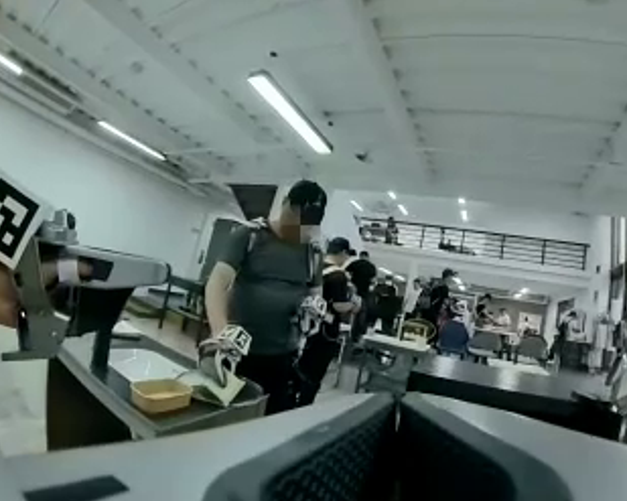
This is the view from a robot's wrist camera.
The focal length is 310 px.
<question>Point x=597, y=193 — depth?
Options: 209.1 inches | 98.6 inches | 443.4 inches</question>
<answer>98.6 inches</answer>
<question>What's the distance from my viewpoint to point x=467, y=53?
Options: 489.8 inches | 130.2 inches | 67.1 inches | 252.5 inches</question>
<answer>67.1 inches</answer>
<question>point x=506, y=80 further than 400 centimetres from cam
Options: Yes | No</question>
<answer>No</answer>
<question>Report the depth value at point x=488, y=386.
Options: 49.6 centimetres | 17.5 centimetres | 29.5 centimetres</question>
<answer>49.6 centimetres</answer>
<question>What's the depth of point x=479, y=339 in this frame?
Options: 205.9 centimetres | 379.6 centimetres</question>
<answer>379.6 centimetres</answer>
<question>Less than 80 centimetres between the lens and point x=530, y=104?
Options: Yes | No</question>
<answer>No</answer>
